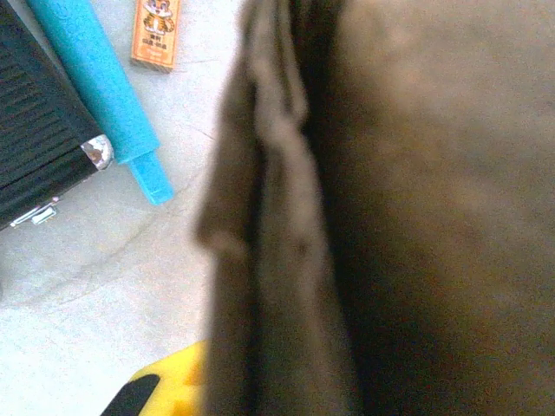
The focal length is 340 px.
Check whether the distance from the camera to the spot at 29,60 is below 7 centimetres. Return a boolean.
false

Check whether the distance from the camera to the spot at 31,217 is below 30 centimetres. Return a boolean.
true

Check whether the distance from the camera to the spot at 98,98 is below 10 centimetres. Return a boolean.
false

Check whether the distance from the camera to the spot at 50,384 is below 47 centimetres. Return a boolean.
true

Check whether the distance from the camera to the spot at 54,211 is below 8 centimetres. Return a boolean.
false

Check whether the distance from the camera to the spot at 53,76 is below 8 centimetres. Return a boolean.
false

